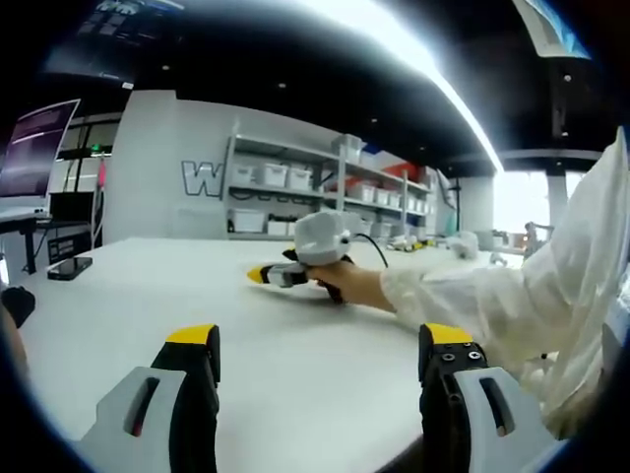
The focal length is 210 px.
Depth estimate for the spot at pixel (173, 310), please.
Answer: about 0.22 m
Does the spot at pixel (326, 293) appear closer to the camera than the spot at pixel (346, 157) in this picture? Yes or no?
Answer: yes
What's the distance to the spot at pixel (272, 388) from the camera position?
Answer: about 0.12 m
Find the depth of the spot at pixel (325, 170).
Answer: about 3.30 m
